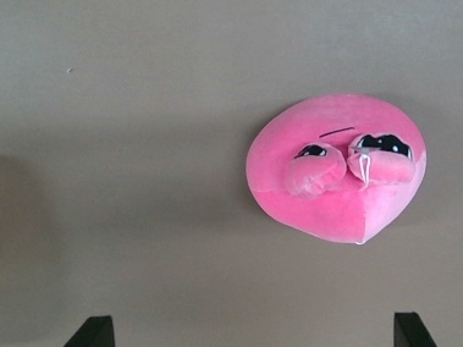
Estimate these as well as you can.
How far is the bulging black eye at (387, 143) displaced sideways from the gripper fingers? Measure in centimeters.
Right by 9.8 cm.
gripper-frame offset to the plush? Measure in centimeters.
Right by 5.3 cm, up by 2.1 cm, forward by 22.0 cm.
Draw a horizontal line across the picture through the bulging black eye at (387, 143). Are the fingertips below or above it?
Below.
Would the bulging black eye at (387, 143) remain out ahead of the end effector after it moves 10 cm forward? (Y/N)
Y.
